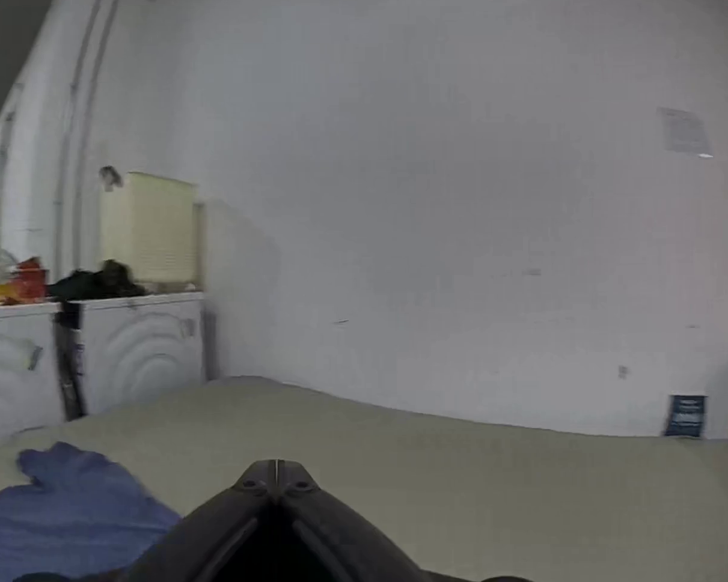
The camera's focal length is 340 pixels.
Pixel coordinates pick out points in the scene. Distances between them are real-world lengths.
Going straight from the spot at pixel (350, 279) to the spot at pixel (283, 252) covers 29.9 cm.
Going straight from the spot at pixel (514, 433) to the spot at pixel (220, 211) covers 142.9 cm.
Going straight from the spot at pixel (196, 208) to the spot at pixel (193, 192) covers 12.0 cm.
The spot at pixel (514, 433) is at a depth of 91.1 cm.
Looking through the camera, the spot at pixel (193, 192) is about 135.5 cm away.
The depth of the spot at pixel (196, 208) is 146.0 cm.
